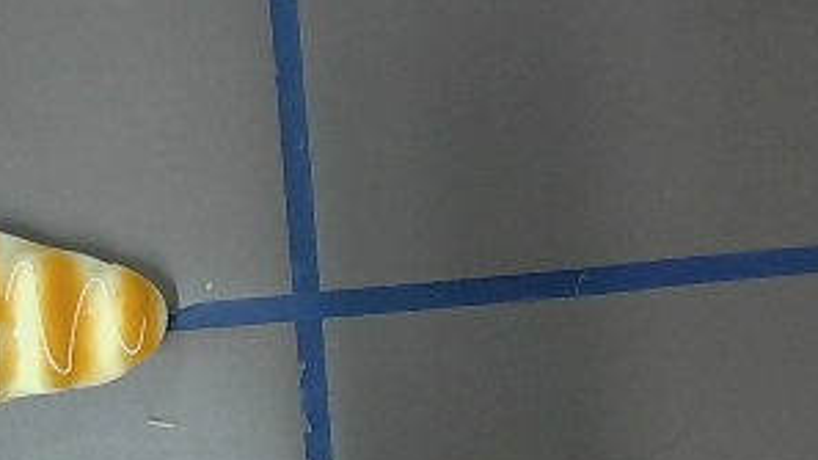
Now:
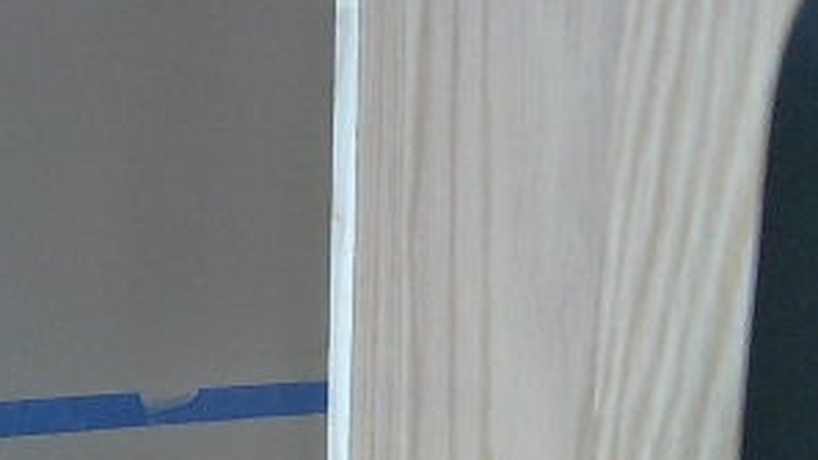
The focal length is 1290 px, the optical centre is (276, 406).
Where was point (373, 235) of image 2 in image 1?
out of view
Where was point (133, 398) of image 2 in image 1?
out of view
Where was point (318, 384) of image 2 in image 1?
out of view
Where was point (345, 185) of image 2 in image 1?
out of view
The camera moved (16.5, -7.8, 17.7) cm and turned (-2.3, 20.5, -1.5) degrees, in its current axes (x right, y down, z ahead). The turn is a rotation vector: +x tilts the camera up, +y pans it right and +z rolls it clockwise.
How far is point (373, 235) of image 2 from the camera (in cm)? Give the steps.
Same point in image 1: out of view, so can't triangulate
Estimated depth ≈ 33.6 cm
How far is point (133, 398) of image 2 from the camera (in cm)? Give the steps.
Same point in image 1: out of view, so can't triangulate
Estimated depth ≈ 35.4 cm
